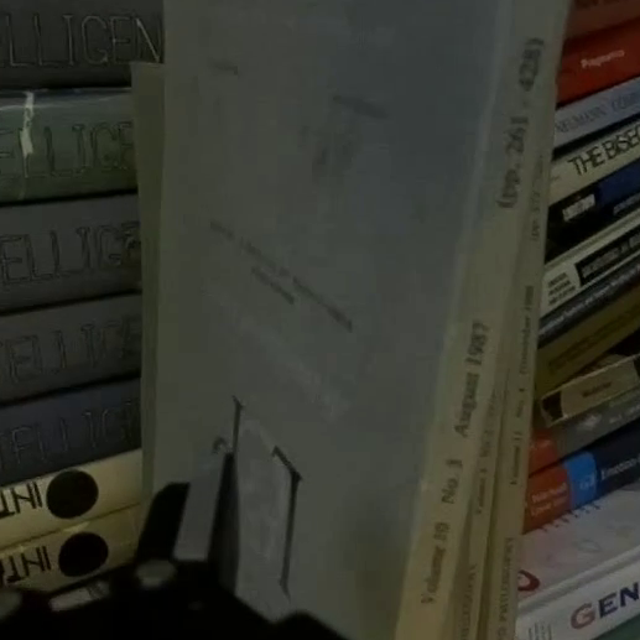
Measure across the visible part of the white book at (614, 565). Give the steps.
Actual size ≈ 8.0 cm
Edges: (584, 507), (638, 613)
Size in pixels = sqrt((638 - 584)^2 + (613 - 507)^2) = 119 px
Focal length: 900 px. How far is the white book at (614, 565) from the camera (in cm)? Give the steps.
Depth = focal length * actual size / size in pixels = 900 * 8.0 / 119 = 60.5 cm
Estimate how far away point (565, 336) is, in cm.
54.3
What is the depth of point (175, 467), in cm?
30.4
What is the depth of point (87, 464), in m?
0.403
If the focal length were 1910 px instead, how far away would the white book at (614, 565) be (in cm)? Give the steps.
Depth = focal length * actual size / size in pixels = 1910 * 8.0 / 119 = 128.4 cm
